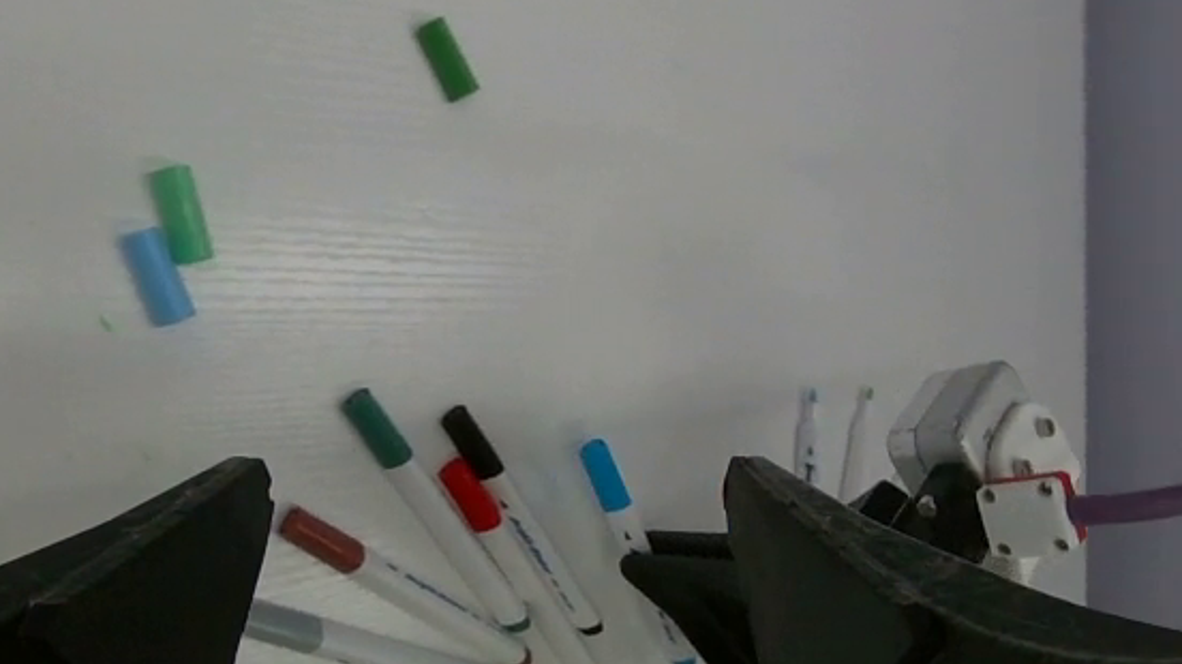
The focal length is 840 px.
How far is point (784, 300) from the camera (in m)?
0.446
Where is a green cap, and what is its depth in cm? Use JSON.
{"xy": [362, 410], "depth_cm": 30.2}
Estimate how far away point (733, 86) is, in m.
0.419
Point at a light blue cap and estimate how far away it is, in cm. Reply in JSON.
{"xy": [596, 457], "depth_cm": 35.6}
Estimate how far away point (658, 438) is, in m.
0.395
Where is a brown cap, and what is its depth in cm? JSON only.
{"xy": [315, 536], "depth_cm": 29.2}
